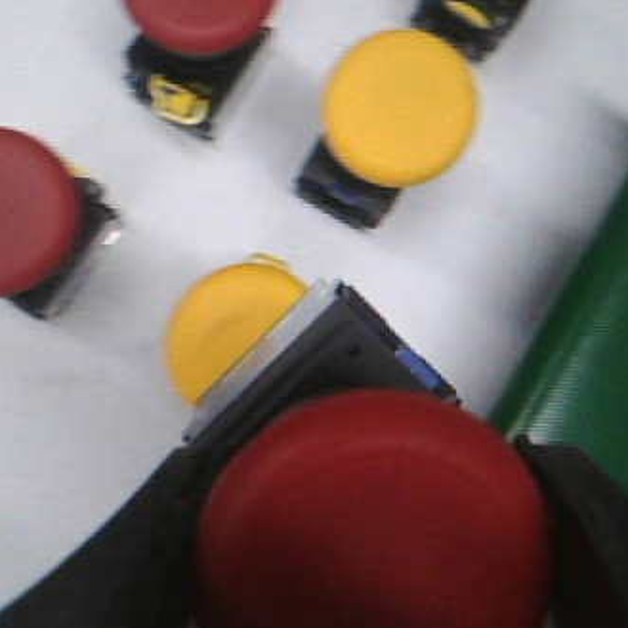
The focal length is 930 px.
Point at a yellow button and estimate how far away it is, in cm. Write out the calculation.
Pixel: (399, 105)
Edges: (399, 31), (399, 186)
Size in pixels = 186 - 31 = 155 px
Real size ≈ 3.7 cm
Depth = focal length * real size / size in pixels = 930 * 3.7 / 155 = 22.2 cm
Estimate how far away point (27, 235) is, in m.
0.208
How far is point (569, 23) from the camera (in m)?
0.308
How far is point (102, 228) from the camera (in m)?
0.258
